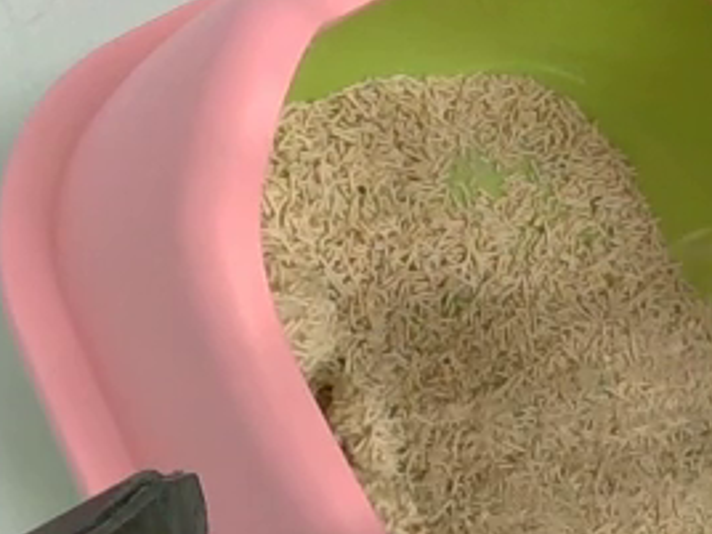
point [232, 532] or point [710, 431] nearer camera:
point [232, 532]
measured depth of point [314, 259] (millimetres):
348
point [333, 389] depth estimate (millimetres):
330
point [439, 184] camera depth (millimetres):
390
point [460, 344] farther than point [251, 59] by (millimetres):
163
line length point [251, 59] to point [314, 259] (millimetres):
150
